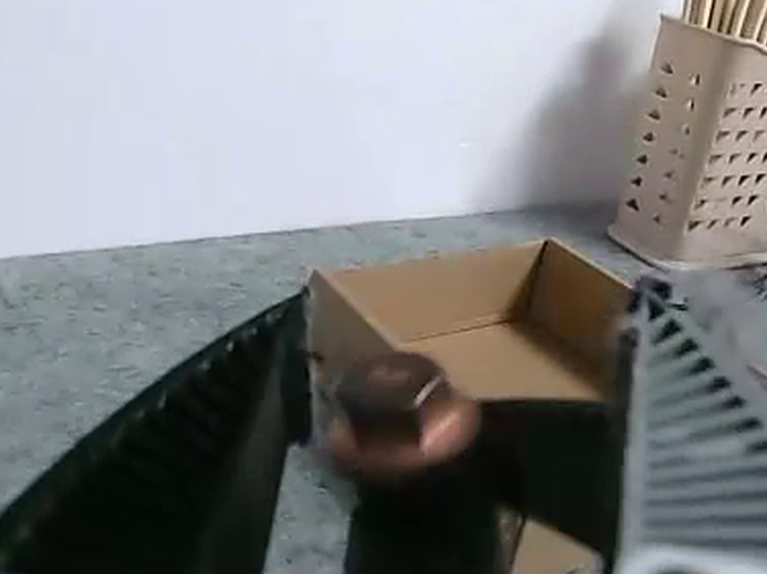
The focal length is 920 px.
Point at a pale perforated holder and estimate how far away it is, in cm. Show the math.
Location: (741, 125)
Edges: (712, 264), (765, 48)
Size in the image = √((765 - 712)² + (264 - 48)²) = 222 px
Actual size ≈ 13.6 cm
Depth = focal length × actual size / size in the image = 920 × 13.6 / 222 = 56.4 cm
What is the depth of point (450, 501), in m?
0.119
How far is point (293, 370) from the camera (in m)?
0.123
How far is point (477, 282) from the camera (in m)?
0.460
